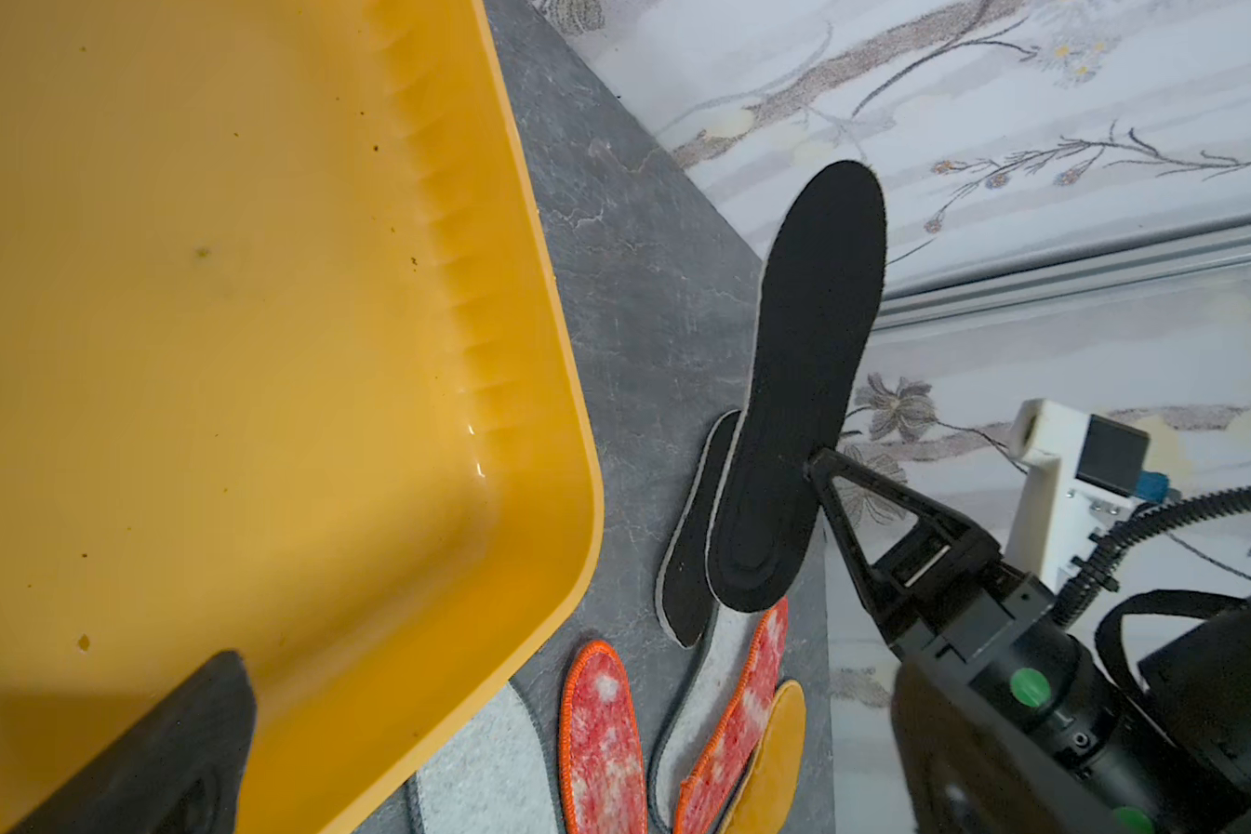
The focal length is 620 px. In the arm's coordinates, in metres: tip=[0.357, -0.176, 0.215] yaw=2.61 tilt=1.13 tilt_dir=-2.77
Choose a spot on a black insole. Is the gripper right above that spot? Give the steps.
Black insole: pixel (826, 258)
Where the gripper would land: (119, 616)
Offset right in the picture ≈ 0.229 m
Offset up in the picture ≈ 0.155 m
Picture right, in the arm's axes = (cos(yaw), sin(yaw)) = (cos(2.61), sin(2.61)) = (-0.862, 0.507)
Picture up, in the arm's axes = (-sin(yaw), cos(yaw)) = (-0.507, -0.862)
Move = offset right · picture right + offset up · picture up = 0.229 · (-0.862, 0.507) + 0.155 · (-0.507, -0.862) = (-0.276, -0.018) m
Goal = tip + move = (0.357, -0.176) + (-0.276, -0.018) = (0.081, -0.194) m
Length of the move = √((-0.276)² + (-0.018)²) = 0.277 m
Lined up (within 0.02 m)? 0.277 ≥ 0.02, so no
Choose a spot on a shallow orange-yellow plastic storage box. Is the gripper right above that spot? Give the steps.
Shallow orange-yellow plastic storage box: pixel (119, 344)
Where the gripper would land: (119, 616)
Offset right in the picture ≈ -0.017 m
Offset up in the picture ≈ 0.085 m
Picture right, in the arm's axes = (cos(yaw), sin(yaw)) = (cos(2.61), sin(2.61)) = (-0.862, 0.507)
Picture up, in the arm's axes = (-sin(yaw), cos(yaw)) = (-0.507, -0.862)
Move = offset right · picture right + offset up · picture up = -0.017 · (-0.862, 0.507) + 0.085 · (-0.507, -0.862) = (-0.028, -0.082) m
Goal = tip + move = (0.357, -0.176) + (-0.028, -0.082) = (0.329, -0.258) m
Length of the move = √((-0.028)² + (-0.082)²) = 0.087 m
Lined up (within 0.02 m)? 0.087 ≥ 0.02, so no
